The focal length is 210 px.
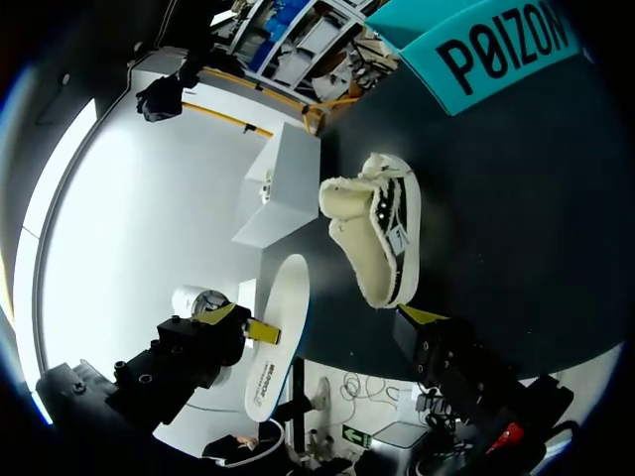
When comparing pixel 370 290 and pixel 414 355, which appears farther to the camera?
pixel 370 290

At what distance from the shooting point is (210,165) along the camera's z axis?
162.7 centimetres

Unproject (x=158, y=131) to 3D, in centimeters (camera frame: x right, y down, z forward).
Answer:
(-151.9, -98.3, 135.5)

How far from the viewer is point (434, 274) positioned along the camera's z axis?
0.848 feet

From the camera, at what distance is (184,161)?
1482 mm

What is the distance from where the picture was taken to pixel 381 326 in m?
0.307

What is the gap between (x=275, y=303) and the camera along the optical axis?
27.6cm

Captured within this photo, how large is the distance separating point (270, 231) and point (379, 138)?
0.418 meters

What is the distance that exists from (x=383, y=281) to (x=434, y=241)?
0.310 feet

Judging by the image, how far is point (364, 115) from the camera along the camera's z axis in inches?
18.81

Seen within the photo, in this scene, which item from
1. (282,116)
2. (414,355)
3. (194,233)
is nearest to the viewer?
(414,355)

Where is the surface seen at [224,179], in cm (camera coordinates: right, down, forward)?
(-83.7, -49.2, 168.2)

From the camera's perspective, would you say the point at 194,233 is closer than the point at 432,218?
No

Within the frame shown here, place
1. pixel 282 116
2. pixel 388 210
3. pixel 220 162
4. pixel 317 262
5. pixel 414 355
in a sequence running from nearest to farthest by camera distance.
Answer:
pixel 414 355 → pixel 388 210 → pixel 317 262 → pixel 220 162 → pixel 282 116

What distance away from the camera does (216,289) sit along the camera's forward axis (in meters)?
1.438

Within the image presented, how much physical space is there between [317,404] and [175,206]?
1993mm

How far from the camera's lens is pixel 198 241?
1.443 m

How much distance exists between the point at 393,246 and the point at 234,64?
2209 millimetres

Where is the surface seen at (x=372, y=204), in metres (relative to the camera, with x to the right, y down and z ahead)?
(0.066, -0.038, 0.252)

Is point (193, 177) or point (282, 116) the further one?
point (282, 116)

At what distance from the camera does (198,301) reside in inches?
13.43

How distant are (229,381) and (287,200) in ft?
5.271

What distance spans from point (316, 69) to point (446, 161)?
2.609 meters
